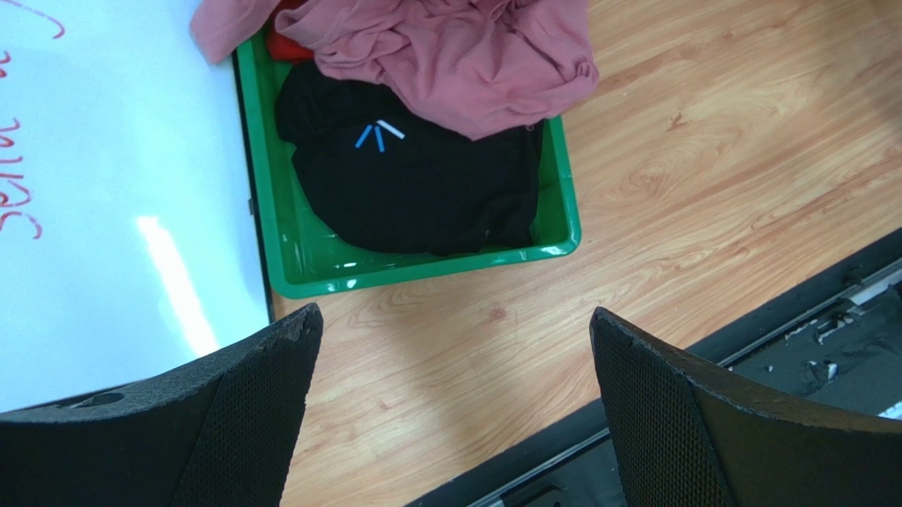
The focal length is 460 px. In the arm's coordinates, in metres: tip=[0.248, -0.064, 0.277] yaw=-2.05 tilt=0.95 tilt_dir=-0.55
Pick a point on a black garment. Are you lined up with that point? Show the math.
Black garment: at (423, 190)
Going straight down, the gripper lands at: (427, 299)
Offset right in the picture ≈ -0.005 m
Offset up in the picture ≈ 0.091 m
Picture right, in the arm's axes = (cos(yaw), sin(yaw)) = (cos(-2.05), sin(-2.05)) = (-0.461, -0.887)
Picture up, in the arm's axes = (-sin(yaw), cos(yaw)) = (0.887, -0.461)
Move = offset right × picture right + offset up × picture up = -0.005 × (-0.461, -0.887) + 0.091 × (0.887, -0.461) = (0.083, -0.038) m
New position = tip + move = (0.248, -0.064) + (0.083, -0.038) = (0.331, -0.102) m
Length of the move = √(0.083² + (-0.038)²) = 0.091 m
Lined up (within 0.02 m)? 0.091 ≥ 0.02, so no
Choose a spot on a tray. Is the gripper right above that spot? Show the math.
Tray: at (318, 264)
Going straight down, the gripper lands at: (427, 299)
Offset right in the picture ≈ -0.097 m
Offset up in the picture ≈ 0.030 m
Picture right, in the arm's axes = (cos(yaw), sin(yaw)) = (cos(-2.05), sin(-2.05)) = (-0.461, -0.887)
Picture up, in the arm's axes = (-sin(yaw), cos(yaw)) = (0.887, -0.461)
Move = offset right × picture right + offset up × picture up = -0.097 × (-0.461, -0.887) + 0.030 × (0.887, -0.461) = (0.071, 0.072) m
New position = tip + move = (0.248, -0.064) + (0.071, 0.072) = (0.319, 0.008) m
Length of the move = √(0.071² + 0.072²) = 0.101 m
Lined up (within 0.02 m)? 0.101 ≥ 0.02, so no
